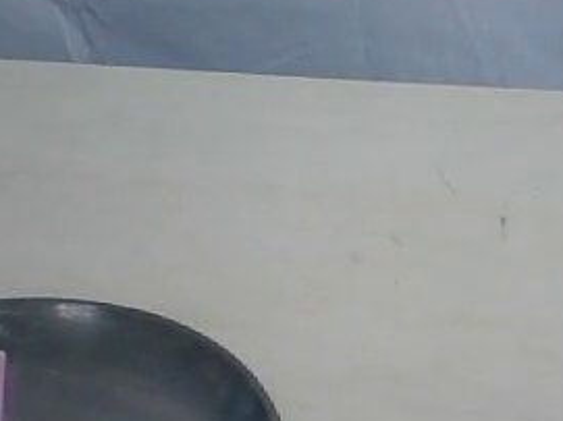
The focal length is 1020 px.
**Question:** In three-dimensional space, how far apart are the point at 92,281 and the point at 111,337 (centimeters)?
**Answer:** Roughly 7.4 cm

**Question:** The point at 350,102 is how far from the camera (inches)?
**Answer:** Roughly 27.7 in

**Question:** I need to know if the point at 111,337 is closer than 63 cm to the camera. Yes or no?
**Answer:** Yes

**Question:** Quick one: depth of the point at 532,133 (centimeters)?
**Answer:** Roughly 64.0 cm

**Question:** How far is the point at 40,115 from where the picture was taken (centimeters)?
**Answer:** Roughly 72.2 cm

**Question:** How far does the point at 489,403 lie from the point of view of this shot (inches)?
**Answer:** Roughly 16.5 in

